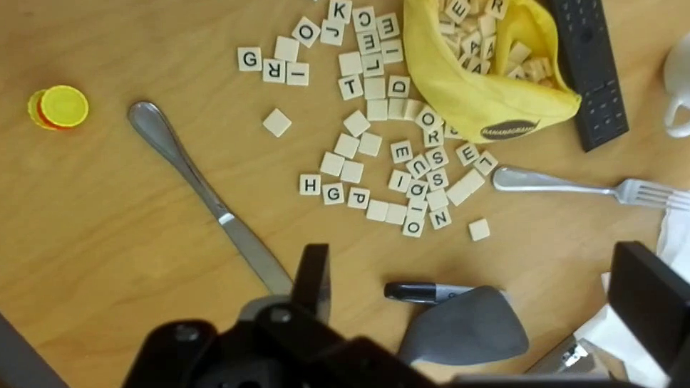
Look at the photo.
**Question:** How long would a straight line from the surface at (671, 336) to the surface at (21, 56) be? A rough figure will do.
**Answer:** Roughly 0.48 metres in a straight line.

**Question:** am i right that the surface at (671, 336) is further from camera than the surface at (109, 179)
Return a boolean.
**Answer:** False

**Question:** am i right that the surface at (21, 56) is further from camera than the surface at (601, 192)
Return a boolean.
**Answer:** False

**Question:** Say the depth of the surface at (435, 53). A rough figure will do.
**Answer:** I'd estimate 0.43 metres.

